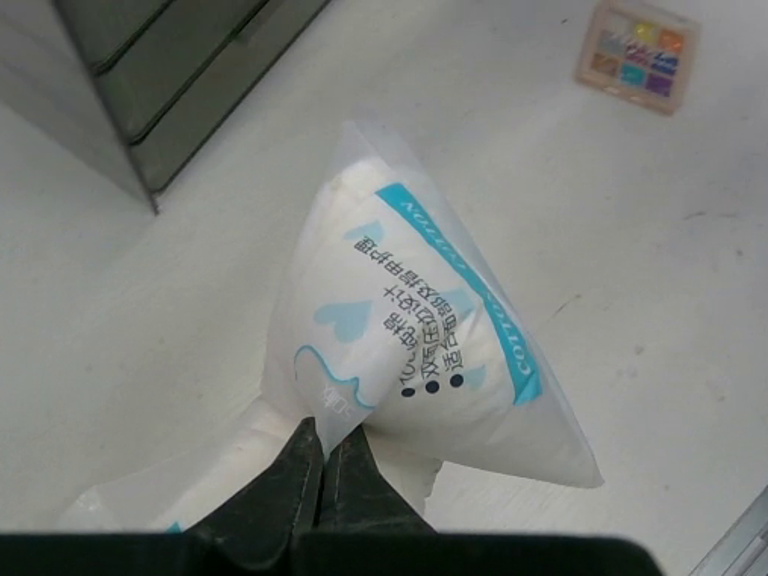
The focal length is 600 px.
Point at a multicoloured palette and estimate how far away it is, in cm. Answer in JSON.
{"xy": [641, 46], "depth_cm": 40.5}
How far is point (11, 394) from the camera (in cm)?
31.7
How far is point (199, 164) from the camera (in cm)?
35.8
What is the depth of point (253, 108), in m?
0.37
